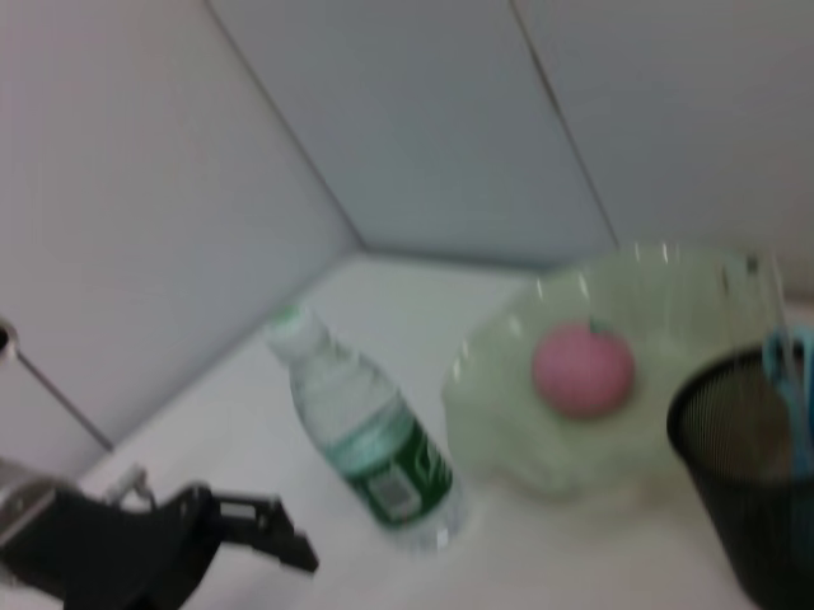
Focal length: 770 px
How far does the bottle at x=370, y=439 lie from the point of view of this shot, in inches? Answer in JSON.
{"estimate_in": 17.2}
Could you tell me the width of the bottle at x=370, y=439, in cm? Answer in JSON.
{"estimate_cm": 5.7}
